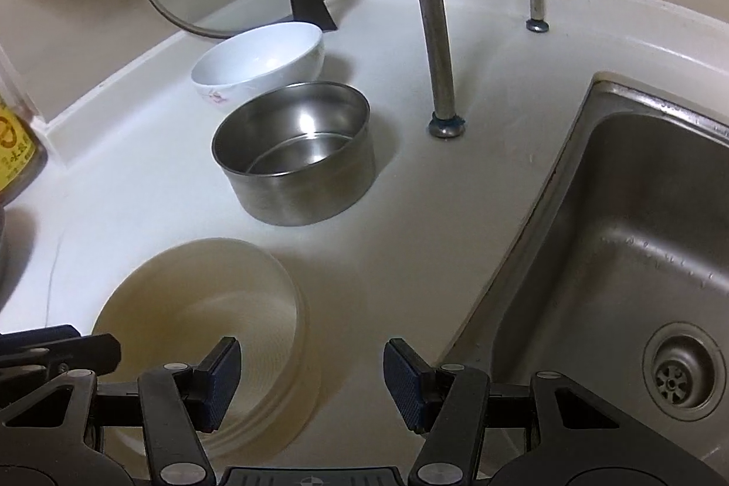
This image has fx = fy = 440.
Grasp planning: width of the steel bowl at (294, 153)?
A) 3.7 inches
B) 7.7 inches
A
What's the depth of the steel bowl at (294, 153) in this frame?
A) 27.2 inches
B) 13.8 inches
B
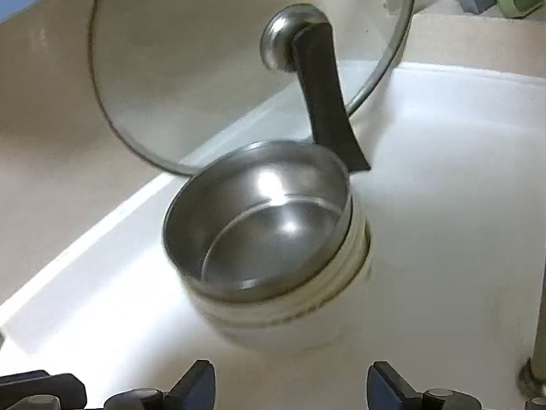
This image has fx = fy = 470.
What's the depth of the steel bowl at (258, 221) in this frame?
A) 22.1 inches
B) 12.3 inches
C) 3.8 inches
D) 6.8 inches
B
